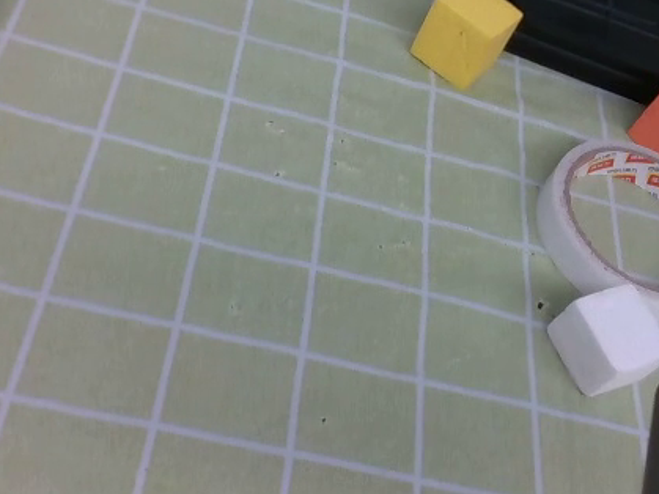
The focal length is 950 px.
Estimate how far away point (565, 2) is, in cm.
51.4
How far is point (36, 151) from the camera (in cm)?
38.8
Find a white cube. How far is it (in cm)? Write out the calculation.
Pixel: (611, 343)
Edges: (565, 366), (651, 314)
Size in the image = √((651 - 565)² + (366 - 314)²) = 100 px
Actual size ≈ 4.2 cm
Depth = focal length × actual size / size in the image = 950 × 4.2 / 100 = 39.9 cm
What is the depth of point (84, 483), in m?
0.313
